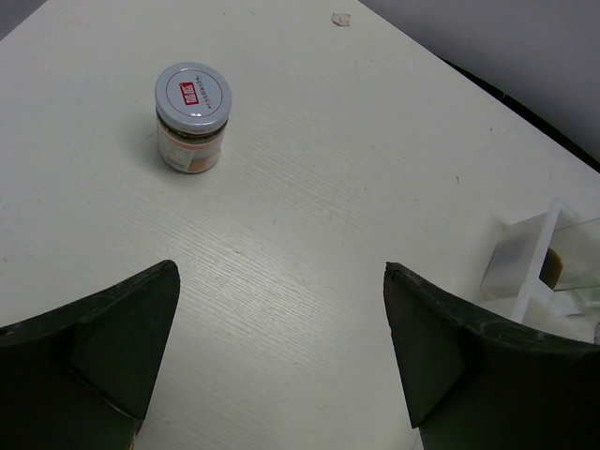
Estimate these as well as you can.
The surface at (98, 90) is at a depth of 0.37 meters.
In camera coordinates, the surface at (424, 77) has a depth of 0.51 meters.
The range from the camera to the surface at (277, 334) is 0.36 meters.
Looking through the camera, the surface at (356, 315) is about 0.39 meters away.
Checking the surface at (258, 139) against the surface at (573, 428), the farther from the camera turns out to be the surface at (258, 139).
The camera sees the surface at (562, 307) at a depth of 0.38 meters.
